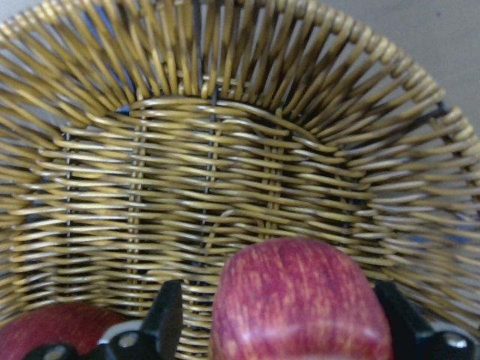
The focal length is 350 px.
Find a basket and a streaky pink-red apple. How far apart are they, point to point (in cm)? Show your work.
Basket: pixel (178, 133), depth: about 15.7 cm
Streaky pink-red apple: pixel (295, 300), depth: about 10.8 cm
Offset across the image: about 7.4 cm
Depth offset = 15.7 - 10.8 = 4.9 cm
Distance = sqrt(offset across the image^2 + depth offset^2) = sqrt(7.4^2 + 4.9^2) = 8.9 cm
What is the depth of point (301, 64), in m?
0.13
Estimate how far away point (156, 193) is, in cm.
16.4
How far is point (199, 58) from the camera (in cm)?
13.7
